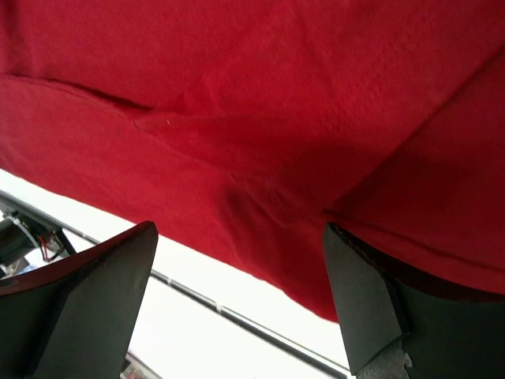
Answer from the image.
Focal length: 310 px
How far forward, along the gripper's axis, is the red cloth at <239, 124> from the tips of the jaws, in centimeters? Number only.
4.0
